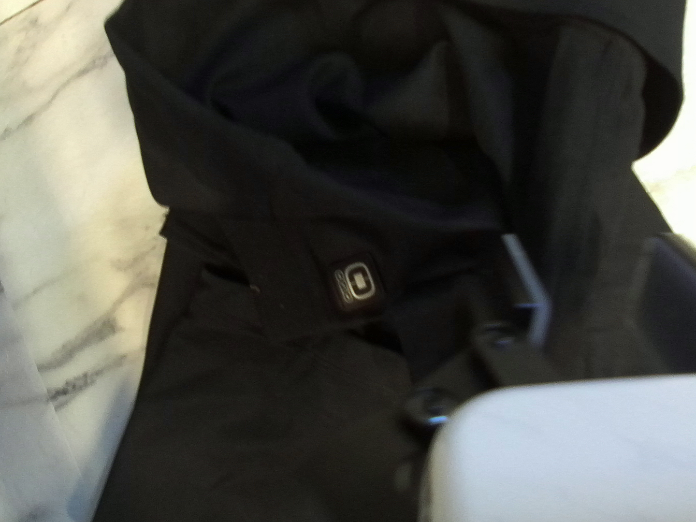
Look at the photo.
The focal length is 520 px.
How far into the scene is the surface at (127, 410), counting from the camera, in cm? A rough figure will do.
about 32 cm
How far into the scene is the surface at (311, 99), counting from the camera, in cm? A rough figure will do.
about 21 cm
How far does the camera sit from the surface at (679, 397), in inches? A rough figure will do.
about 3 in
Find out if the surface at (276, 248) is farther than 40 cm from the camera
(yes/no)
no
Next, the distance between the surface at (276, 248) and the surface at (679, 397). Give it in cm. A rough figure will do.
about 17 cm
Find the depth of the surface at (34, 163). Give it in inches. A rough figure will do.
about 12 in
